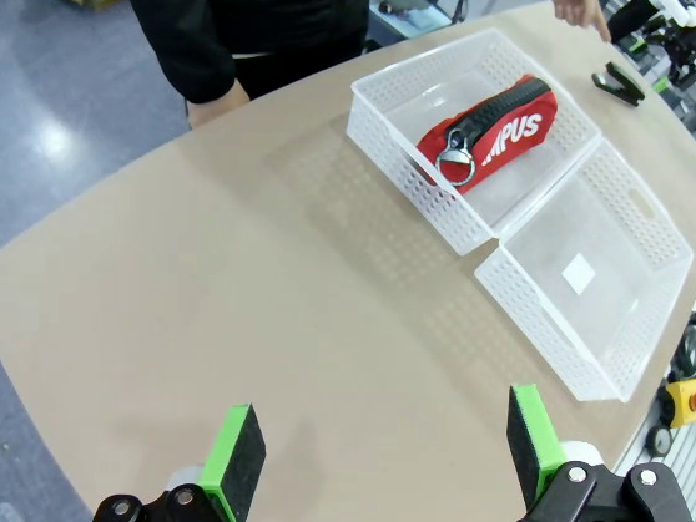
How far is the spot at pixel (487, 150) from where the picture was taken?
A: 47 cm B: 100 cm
A
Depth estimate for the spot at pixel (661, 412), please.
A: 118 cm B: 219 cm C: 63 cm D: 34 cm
C
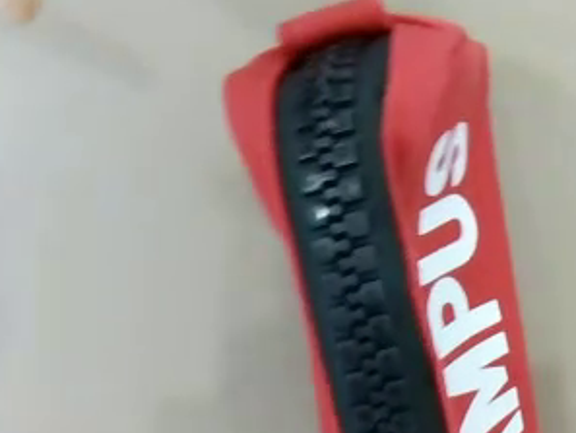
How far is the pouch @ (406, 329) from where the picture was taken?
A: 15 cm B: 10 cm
A
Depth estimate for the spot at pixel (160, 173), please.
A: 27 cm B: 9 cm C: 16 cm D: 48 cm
A
